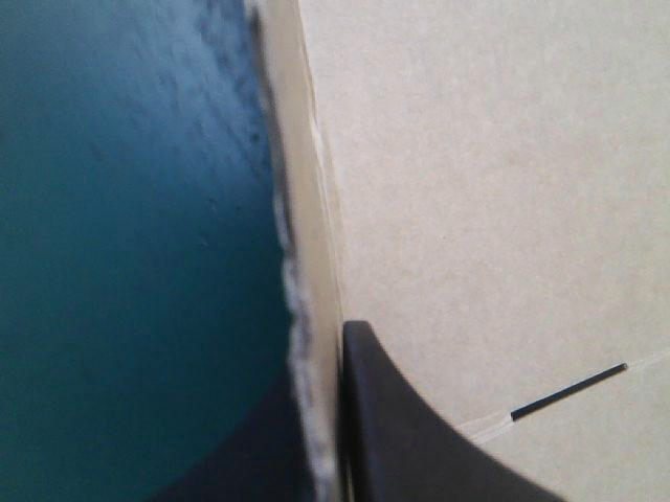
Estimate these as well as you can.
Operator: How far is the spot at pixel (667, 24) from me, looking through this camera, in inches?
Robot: 9in.
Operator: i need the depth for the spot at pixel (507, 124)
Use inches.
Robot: 9in.
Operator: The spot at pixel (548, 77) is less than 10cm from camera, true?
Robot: No.
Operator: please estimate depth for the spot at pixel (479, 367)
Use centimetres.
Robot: 22cm.
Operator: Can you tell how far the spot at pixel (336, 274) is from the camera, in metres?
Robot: 0.21m.
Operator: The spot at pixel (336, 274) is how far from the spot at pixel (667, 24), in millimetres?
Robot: 176mm.
